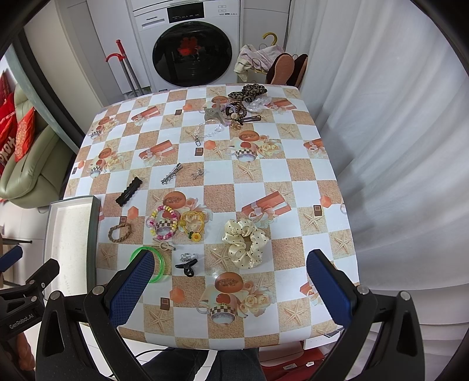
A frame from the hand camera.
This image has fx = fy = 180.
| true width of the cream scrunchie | 7.0 cm |
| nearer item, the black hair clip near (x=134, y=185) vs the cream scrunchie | the cream scrunchie |
